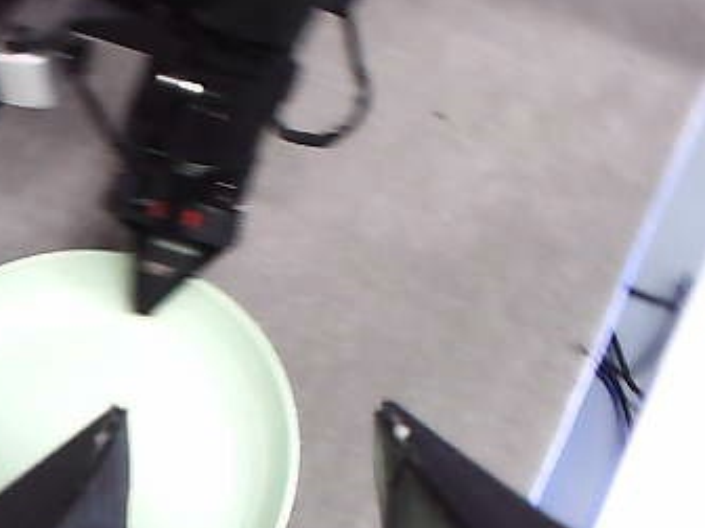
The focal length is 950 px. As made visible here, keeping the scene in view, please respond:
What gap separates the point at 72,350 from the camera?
17.86 inches

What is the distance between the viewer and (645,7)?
61.9 cm

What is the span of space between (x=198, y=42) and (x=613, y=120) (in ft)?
0.940

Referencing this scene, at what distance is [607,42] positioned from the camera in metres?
0.600

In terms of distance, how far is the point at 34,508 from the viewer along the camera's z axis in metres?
0.097

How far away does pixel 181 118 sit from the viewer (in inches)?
15.28

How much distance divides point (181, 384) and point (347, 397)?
8.0 centimetres

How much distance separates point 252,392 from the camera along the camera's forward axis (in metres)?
0.445

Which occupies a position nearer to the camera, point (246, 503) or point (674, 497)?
point (246, 503)

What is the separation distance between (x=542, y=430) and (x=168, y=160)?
0.215 metres

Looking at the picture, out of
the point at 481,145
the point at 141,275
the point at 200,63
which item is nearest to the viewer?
the point at 200,63

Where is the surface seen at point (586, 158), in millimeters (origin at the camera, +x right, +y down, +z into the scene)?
(130, -60, 550)

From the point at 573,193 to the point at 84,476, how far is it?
1.514 feet

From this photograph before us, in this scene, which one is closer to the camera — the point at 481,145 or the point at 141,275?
the point at 141,275

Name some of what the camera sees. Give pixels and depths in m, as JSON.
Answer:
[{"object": "pale green plate", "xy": [30, 411], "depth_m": 0.437}]

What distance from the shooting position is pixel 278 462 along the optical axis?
0.425 m

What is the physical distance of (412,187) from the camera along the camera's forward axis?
1.739ft

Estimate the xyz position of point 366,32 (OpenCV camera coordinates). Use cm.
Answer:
(0.8, -14.4, 59.1)
